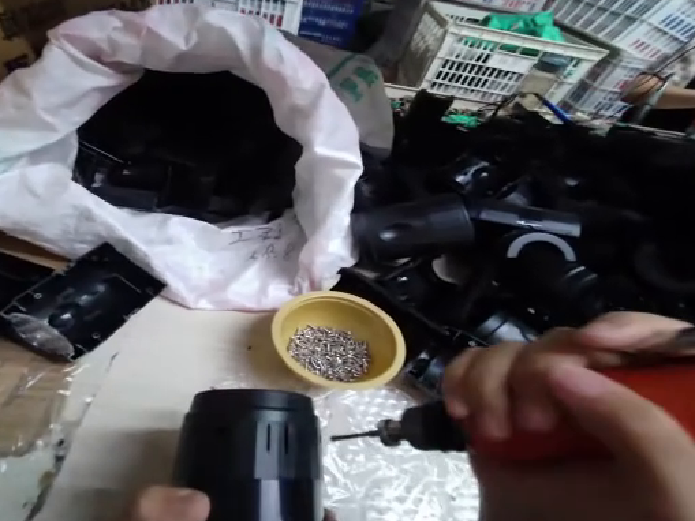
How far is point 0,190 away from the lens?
31.5 centimetres

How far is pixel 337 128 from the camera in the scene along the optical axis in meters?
0.358

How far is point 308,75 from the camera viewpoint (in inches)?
12.34

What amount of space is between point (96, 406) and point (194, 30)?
0.377 metres

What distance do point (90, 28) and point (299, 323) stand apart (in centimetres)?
36.8

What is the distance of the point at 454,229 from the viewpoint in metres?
0.425

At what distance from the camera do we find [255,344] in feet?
1.282

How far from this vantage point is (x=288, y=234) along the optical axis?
47.4cm

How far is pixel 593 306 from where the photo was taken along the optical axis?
43.4 centimetres

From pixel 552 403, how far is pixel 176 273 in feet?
1.041

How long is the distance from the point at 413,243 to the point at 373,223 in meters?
0.046

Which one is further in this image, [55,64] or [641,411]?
[55,64]

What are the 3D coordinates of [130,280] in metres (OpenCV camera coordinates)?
(-0.198, 0.025, 0.377)

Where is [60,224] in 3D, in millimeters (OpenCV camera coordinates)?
(-245, -39, 335)

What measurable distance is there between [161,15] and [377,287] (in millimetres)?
349

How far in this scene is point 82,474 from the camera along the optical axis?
0.283 metres

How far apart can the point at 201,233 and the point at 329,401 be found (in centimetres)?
23.5

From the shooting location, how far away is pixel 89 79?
0.986 feet

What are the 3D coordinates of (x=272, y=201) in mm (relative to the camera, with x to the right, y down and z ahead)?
(-85, -88, 475)
